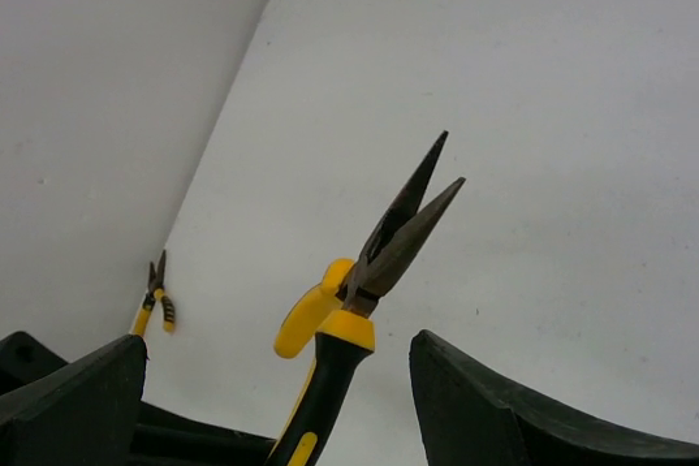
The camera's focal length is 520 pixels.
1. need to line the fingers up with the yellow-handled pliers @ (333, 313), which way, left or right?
Right.
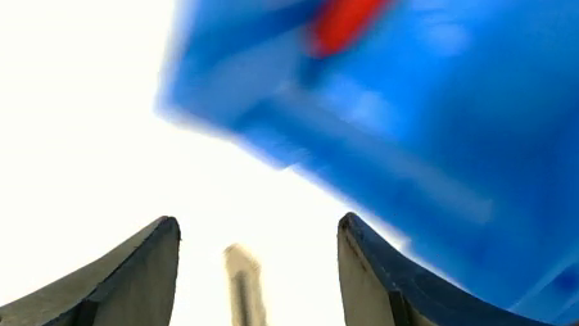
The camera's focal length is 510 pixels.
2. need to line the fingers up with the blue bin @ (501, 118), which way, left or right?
Right.
